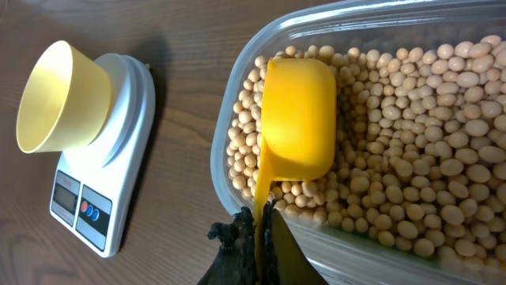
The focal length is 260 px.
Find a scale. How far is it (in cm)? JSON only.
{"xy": [97, 169], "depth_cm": 28.0}
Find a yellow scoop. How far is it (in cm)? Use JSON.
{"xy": [299, 91], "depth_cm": 11.1}
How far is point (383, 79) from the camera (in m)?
0.132
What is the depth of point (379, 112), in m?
0.127
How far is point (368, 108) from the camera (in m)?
0.131
